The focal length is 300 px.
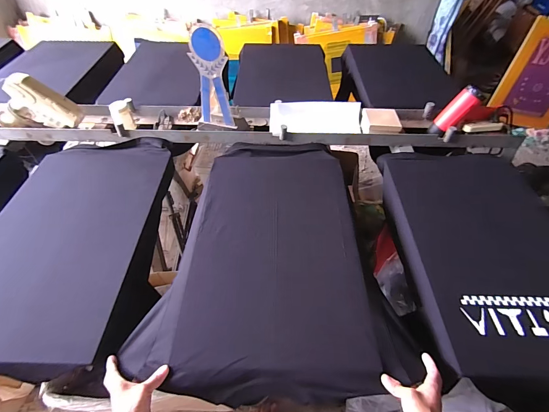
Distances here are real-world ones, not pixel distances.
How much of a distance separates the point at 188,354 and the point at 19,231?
0.556m

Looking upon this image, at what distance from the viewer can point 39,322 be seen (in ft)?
2.171

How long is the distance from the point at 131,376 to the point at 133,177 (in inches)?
21.98

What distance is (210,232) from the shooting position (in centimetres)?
77.2

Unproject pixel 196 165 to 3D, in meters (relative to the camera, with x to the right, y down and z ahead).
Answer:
(-0.507, -0.262, 1.917)

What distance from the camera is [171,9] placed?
7.363 feet

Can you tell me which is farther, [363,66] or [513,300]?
[363,66]

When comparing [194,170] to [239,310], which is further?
[194,170]

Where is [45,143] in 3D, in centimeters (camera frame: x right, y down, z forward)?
(-87.7, -23.9, 112.3)

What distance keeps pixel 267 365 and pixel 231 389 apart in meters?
0.081

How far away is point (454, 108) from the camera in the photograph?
1045 mm

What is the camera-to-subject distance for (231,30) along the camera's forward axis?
2.009m

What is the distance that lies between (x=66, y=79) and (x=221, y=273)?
1.281 m

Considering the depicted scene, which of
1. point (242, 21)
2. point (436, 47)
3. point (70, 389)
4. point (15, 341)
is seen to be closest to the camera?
point (15, 341)

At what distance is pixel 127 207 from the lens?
0.834 m

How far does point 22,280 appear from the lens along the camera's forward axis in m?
0.693

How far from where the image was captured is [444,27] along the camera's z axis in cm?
226.5

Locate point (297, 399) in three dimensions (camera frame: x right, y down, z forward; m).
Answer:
(0.043, 0.362, 0.566)

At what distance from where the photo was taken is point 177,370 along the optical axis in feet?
1.869

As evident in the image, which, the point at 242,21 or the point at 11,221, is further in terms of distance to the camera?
the point at 242,21

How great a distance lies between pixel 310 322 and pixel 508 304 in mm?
443

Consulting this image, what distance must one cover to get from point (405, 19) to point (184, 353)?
8.990 feet

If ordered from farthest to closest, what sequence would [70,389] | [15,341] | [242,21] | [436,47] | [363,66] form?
[436,47] → [242,21] → [363,66] → [70,389] → [15,341]
